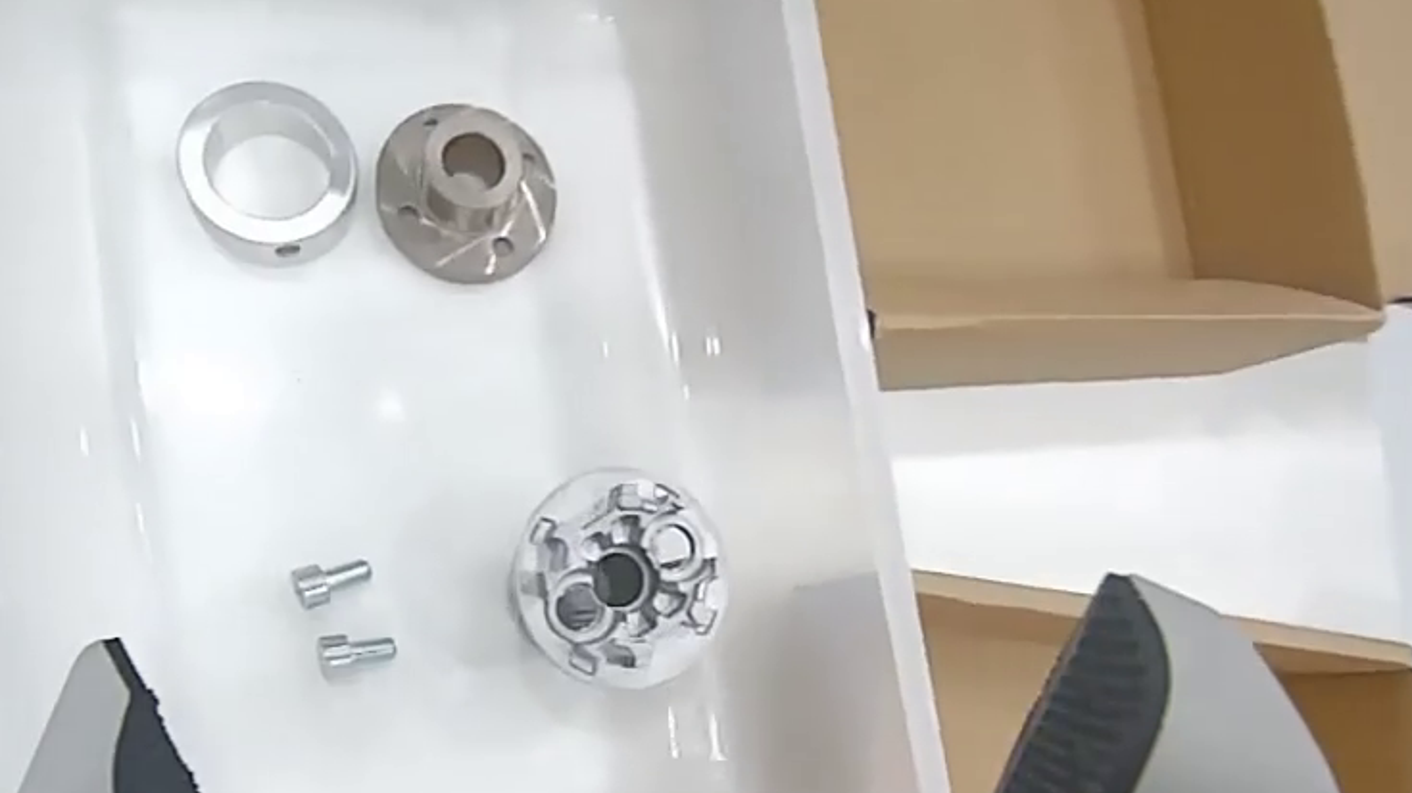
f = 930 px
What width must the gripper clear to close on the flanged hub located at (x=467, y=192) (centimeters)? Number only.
5.7
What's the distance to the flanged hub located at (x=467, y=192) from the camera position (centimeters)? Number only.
27.7
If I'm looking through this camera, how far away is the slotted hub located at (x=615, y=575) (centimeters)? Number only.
24.9
